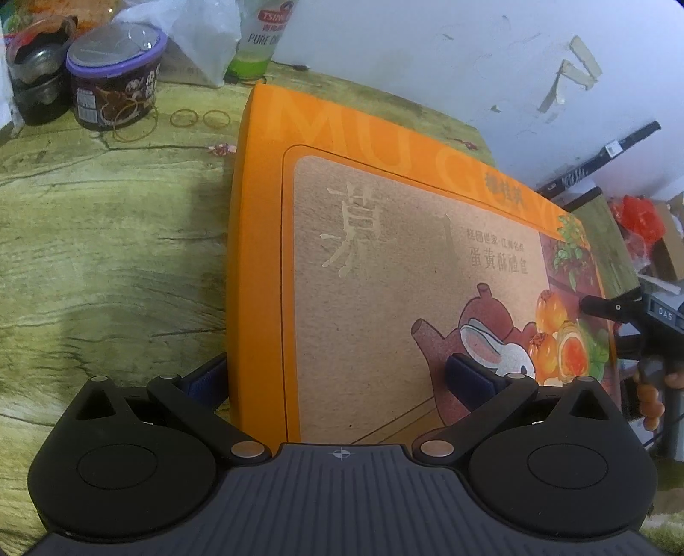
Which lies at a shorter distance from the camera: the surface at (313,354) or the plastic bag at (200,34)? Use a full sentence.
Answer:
Out of the surface at (313,354) and the plastic bag at (200,34), closest to the camera is the surface at (313,354).
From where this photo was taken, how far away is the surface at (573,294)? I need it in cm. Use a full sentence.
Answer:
The distance between the lens and the surface at (573,294) is 23 cm.
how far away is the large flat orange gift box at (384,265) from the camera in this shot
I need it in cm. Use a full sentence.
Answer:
Relative to the camera, the large flat orange gift box at (384,265) sits at a depth of 15 cm.
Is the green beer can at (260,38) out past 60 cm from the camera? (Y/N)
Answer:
N
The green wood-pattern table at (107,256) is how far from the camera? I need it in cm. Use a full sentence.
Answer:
Looking through the camera, the green wood-pattern table at (107,256) is about 19 cm away.
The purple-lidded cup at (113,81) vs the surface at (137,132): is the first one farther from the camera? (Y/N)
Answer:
N
